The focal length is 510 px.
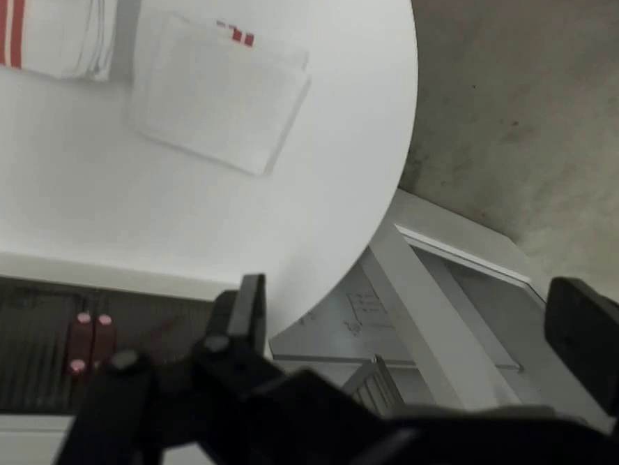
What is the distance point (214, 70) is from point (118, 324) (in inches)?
12.98

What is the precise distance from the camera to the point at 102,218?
671 mm

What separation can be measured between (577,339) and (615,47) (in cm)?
177.8

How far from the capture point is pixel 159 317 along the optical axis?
2.218 feet

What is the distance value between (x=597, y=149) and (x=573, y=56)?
0.390 meters

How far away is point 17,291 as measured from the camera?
61.1cm

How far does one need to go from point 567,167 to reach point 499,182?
0.257 m

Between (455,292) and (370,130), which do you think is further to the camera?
(455,292)

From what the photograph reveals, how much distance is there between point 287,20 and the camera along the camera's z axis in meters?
0.589

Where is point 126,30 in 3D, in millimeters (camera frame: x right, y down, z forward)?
(-196, -217, 550)

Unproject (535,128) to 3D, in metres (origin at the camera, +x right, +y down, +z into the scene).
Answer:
(0.742, -0.340, 1.686)

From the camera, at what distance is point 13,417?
18.80 inches

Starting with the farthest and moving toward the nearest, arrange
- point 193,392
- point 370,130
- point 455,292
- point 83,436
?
point 455,292 → point 370,130 → point 193,392 → point 83,436

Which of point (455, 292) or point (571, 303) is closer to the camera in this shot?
point (571, 303)

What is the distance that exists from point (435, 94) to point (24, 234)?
4.014 ft

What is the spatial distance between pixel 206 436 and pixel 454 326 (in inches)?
37.23

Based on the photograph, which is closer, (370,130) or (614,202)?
(370,130)

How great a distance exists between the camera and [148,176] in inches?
25.71

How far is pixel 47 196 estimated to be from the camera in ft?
2.082

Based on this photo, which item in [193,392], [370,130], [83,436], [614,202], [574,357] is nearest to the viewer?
[83,436]

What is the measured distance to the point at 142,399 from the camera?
9.6 cm

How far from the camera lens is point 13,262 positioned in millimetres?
644

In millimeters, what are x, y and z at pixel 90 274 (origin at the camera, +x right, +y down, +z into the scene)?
(-294, 56, 687)
